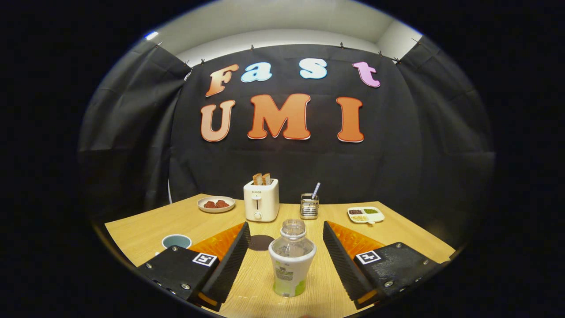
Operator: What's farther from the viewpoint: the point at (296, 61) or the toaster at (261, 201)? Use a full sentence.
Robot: Of the point at (296, 61) and the toaster at (261, 201), the one sitting further away is the point at (296, 61).
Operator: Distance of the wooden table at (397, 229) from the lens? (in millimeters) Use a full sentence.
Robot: The wooden table at (397, 229) appears at a camera distance of 370 mm.
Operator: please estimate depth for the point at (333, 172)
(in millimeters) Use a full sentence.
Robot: The range from the camera to the point at (333, 172) is 746 mm.
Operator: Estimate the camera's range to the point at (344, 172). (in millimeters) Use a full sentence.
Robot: The camera's distance to the point at (344, 172) comes out to 737 mm.
